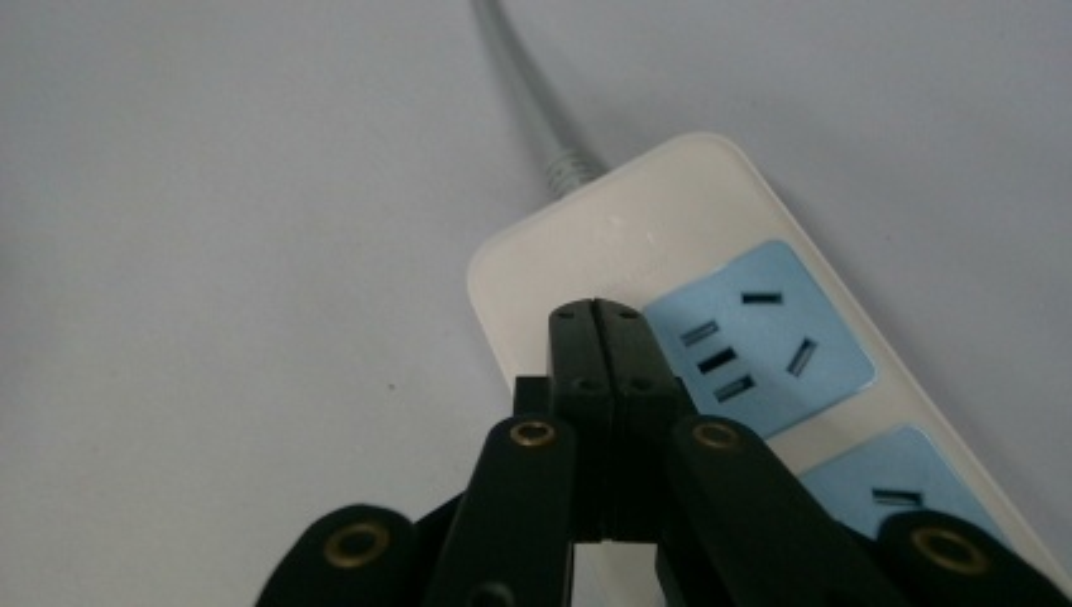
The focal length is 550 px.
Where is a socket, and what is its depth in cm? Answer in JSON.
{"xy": [769, 360], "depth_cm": 10.6}
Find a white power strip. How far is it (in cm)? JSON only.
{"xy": [656, 223], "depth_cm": 12.1}
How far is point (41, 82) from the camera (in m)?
0.244
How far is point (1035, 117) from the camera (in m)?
0.135
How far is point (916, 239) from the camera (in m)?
0.133
